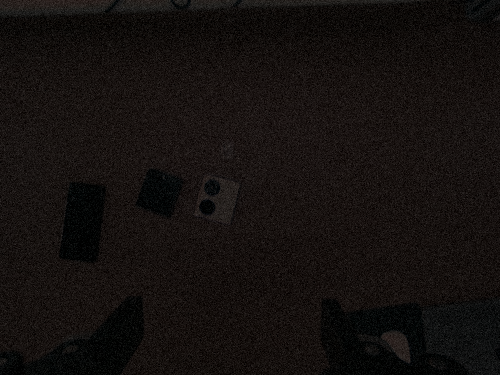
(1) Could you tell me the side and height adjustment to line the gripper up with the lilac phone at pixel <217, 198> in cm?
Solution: About 5.9 cm left and 0.8 cm up.
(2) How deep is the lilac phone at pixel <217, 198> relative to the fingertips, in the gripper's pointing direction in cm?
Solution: 43.6 cm.
